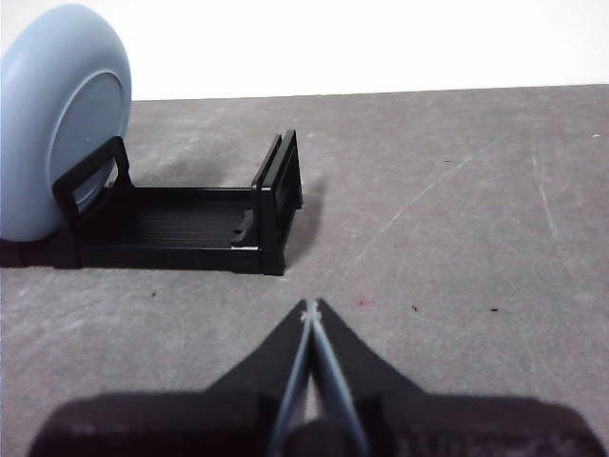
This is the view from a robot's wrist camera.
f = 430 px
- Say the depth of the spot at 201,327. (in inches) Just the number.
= 11.8
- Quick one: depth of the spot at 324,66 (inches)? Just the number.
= 29.3
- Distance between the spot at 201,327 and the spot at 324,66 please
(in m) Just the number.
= 0.574
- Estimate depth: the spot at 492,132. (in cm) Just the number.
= 56.1
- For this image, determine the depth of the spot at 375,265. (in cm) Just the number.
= 34.7
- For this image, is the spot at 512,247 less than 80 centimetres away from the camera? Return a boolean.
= true
